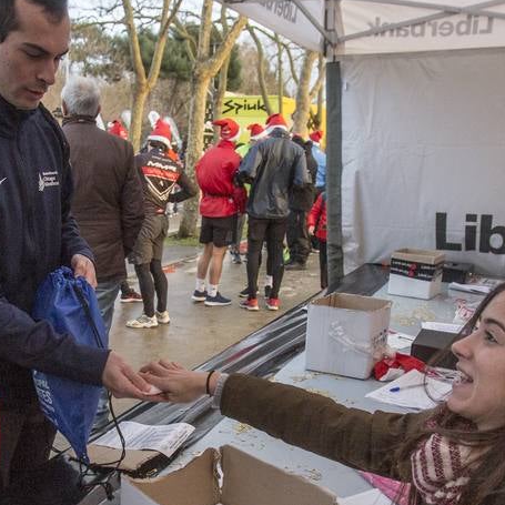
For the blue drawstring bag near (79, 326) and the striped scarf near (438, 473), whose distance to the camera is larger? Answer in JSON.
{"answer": "blue drawstring bag"}
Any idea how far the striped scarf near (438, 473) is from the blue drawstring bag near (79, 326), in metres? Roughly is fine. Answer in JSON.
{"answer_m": 0.77}
